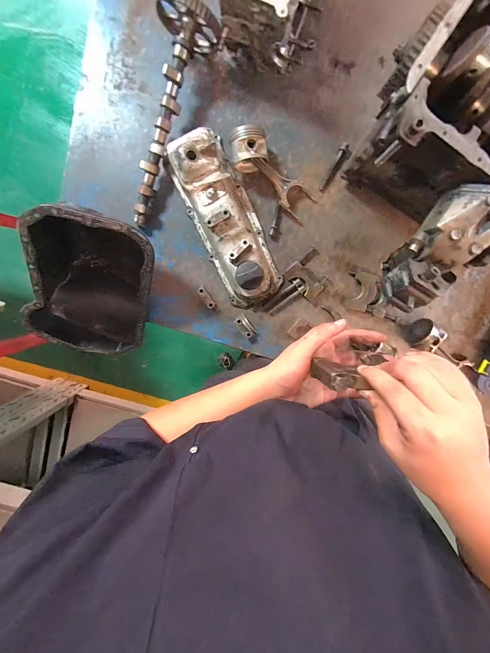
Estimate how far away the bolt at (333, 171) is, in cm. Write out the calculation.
Endpoints: (348, 144), (323, 193)
Real size ~ 12.9 cm
Size in pixels = sqrt((348 - 323)**2 + (193 - 144)**2) = 55 px
Focal length ~ 270 px
Depth = focal length * real size / size in pixels = 270 * 12.9 / 55 = 63.3 cm
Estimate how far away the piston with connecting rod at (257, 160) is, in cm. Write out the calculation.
Endpoints: (232, 131), (301, 224)
Real size ~ 27.1 cm
Size in pixels = sqrt((301 - 232)**2 + (224 - 131)**2) = 116 px
Depth = focal length * real size / size in pixels = 270 * 27.1 / 116 = 63.1 cm
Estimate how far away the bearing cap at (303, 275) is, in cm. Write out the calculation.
Endpoints: (294, 261), (324, 290)
Real size ~ 10.2 cm
Size in pixels = sqrt((324 - 294)**2 + (290 - 261)**2) = 42 px
Depth = focal length * real size / size in pixels = 270 * 10.2 / 42 = 65.6 cm
